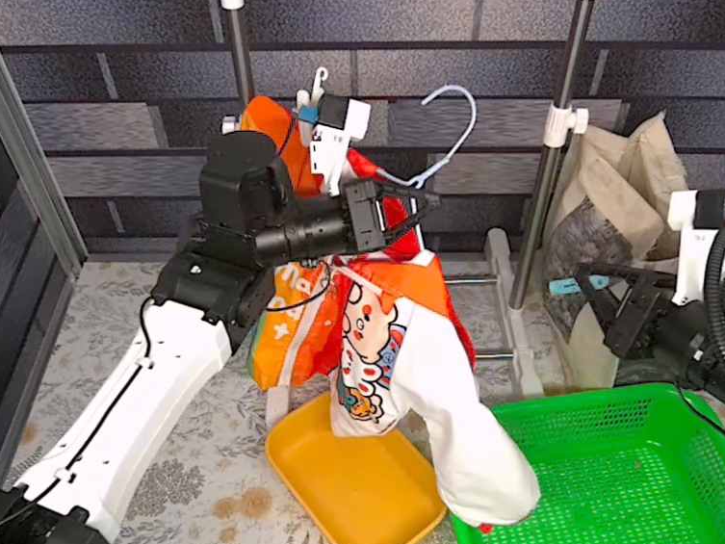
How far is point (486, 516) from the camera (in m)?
0.799
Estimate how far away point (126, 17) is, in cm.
94.0
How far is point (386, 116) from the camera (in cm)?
106.8
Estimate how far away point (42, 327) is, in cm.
118.3
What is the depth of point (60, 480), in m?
0.460
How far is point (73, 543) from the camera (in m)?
0.433
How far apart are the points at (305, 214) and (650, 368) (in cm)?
59.6
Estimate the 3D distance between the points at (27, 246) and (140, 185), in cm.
20.3
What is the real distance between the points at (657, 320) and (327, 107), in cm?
33.9
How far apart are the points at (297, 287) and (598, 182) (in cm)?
47.0
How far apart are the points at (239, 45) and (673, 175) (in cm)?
62.7
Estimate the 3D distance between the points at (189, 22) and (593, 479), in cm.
83.5
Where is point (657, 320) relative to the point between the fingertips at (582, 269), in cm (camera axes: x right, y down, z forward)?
3.5, 4.7, -8.6
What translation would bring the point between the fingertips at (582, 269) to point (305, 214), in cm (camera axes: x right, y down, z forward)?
-25.2, -4.8, -1.8
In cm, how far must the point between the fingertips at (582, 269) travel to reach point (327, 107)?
27.5
